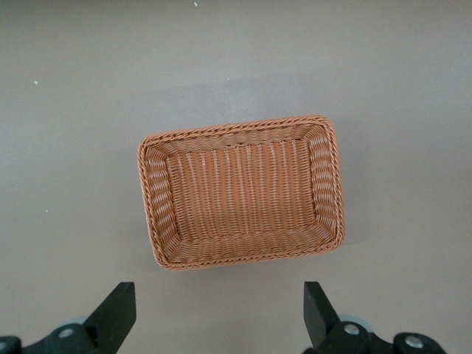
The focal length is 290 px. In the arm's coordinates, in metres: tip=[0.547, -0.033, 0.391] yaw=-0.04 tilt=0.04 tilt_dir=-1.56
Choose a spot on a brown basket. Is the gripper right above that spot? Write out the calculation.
Brown basket: pixel (245, 192)
Going straight down, the gripper lands at: (232, 186)
Error right in the picture ~ 0.024 m
Error up in the picture ~ -0.011 m
Picture right, in the arm's axes = (cos(yaw), sin(yaw)) = (cos(-0.04), sin(-0.04)) = (0.999, -0.040)
Picture up, in the arm's axes = (-sin(yaw), cos(yaw)) = (0.040, 0.999)
Move = error right * picture right + error up * picture up = 0.024 * (0.999, -0.040) + (-0.011) * (0.040, 0.999) = (0.024, -0.012) m
Goal = tip + move = (0.547, -0.033) + (0.024, -0.012) = (0.571, -0.045) m
Distance to move = sqrt(0.024**2 + (-0.012)**2) = 0.027 m
Lined up (within 0.02 m)? 0.027 >= 0.02, so no
